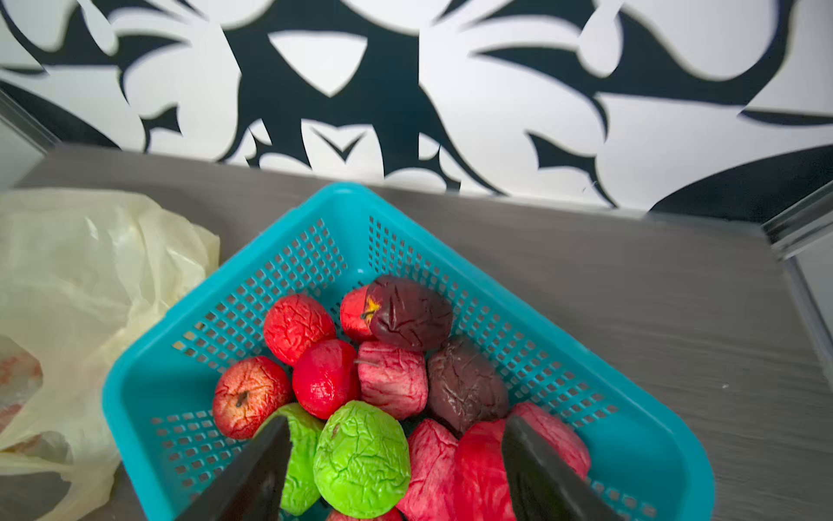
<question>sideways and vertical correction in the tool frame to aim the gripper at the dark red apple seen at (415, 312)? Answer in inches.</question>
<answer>Shift 0.3 inches to the right and 1.9 inches down.</answer>
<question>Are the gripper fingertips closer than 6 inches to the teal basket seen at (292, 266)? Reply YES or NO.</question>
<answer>NO</answer>
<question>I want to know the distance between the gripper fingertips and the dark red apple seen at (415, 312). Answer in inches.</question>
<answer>The gap is 5.4 inches.</answer>
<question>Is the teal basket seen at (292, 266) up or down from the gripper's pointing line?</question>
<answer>To aim directly at the teal basket seen at (292, 266), the end effector must shift, in its own frame, down.</answer>
